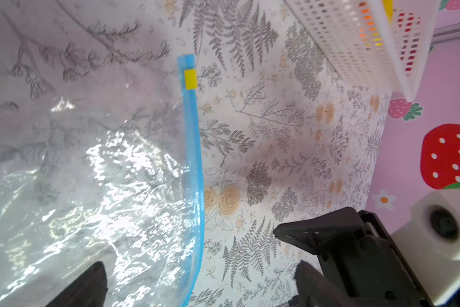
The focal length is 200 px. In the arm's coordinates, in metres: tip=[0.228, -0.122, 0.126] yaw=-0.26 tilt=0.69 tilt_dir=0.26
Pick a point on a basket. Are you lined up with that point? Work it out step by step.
Basket: pixel (375, 52)
Spot straight below the gripper: (126, 200)
Gap right in the picture: about 0.317 m
Gap up in the picture: about 0.159 m
Picture right, in the arm's axes = (cos(yaw), sin(yaw)) = (cos(-0.26), sin(-0.26)) = (0.966, -0.257)
Picture up, in the arm's axes = (-sin(yaw), cos(yaw)) = (0.257, 0.966)
Move = gap right * picture right + gap up * picture up = 0.317 * (0.966, -0.257) + 0.159 * (0.257, 0.966) = (0.347, 0.072) m
Goal = tip + move = (0.228, -0.122) + (0.347, 0.072) = (0.575, -0.050) m
Distance to move = sqrt(0.347^2 + 0.072^2) = 0.354 m
Lined up (within 0.02 m)? 0.354 >= 0.02, so no
